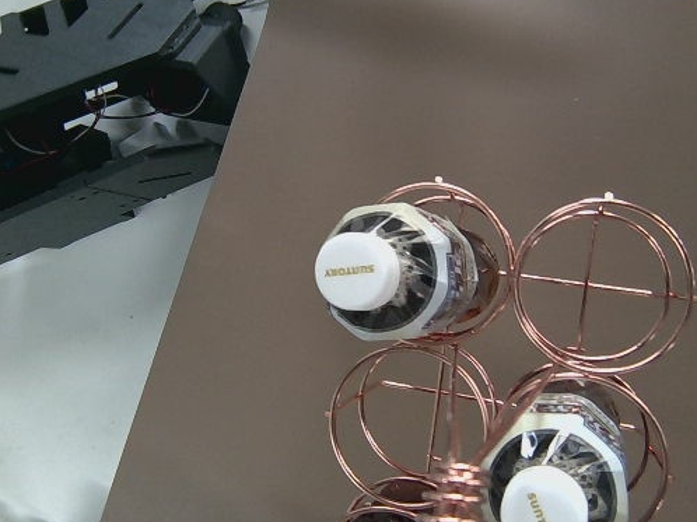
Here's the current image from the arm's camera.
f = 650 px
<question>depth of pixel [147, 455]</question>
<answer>Estimated at 61.7 centimeters.</answer>
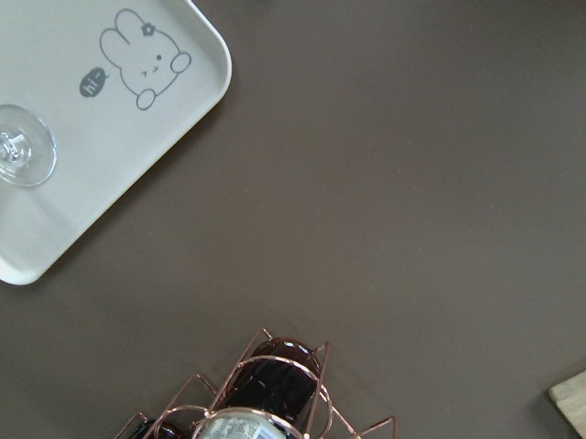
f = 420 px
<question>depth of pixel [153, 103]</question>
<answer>Estimated at 33.7 centimeters.</answer>
